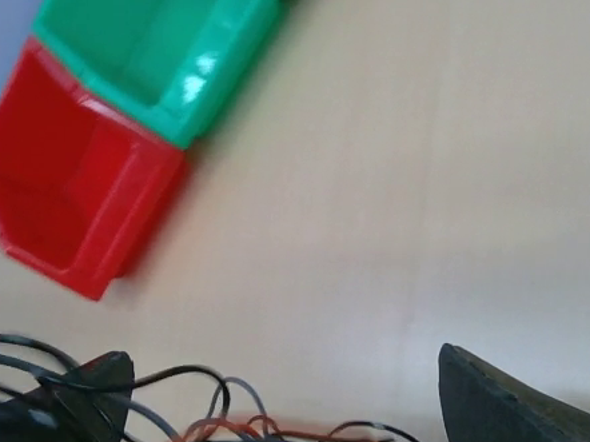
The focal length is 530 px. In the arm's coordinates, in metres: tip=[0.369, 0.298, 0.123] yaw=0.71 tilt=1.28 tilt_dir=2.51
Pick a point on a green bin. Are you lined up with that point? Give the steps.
Green bin: at (160, 39)
Where the gripper would land if it went straight down: (434, 399)
Gap right in the image ≈ -0.196 m
Gap up in the image ≈ 0.301 m
Image right, in the arm's axes = (cos(yaw), sin(yaw)) = (cos(0.71), sin(0.71)) = (0.758, 0.652)
Image up, in the arm's axes = (-sin(yaw), cos(yaw)) = (-0.652, 0.758)
Move = gap right × image right + gap up × image up = -0.196 × (0.758, 0.652) + 0.301 × (-0.652, 0.758) = (-0.345, 0.100) m
Target = tip + move = (0.369, 0.298) + (-0.345, 0.100) = (0.024, 0.398) m
Length of the move = √((-0.345)² + 0.100²) = 0.359 m
Lined up (within 0.02 m)? 0.359 ≥ 0.02, so no
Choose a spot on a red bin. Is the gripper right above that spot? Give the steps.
Red bin: at (75, 204)
Where the gripper would land if it went straight down: (434, 399)
Gap right in the image ≈ -0.297 m
Gap up in the image ≈ 0.187 m
Image right, in the arm's axes = (cos(yaw), sin(yaw)) = (cos(0.71), sin(0.71)) = (0.758, 0.652)
Image up, in the arm's axes = (-sin(yaw), cos(yaw)) = (-0.652, 0.758)
Move = gap right × image right + gap up × image up = -0.297 × (0.758, 0.652) + 0.187 × (-0.652, 0.758) = (-0.347, -0.052) m
Target = tip + move = (0.369, 0.298) + (-0.347, -0.052) = (0.022, 0.246) m
Length of the move = √((-0.347)² + (-0.052)²) = 0.351 m
Lined up (within 0.02 m)? 0.351 ≥ 0.02, so no
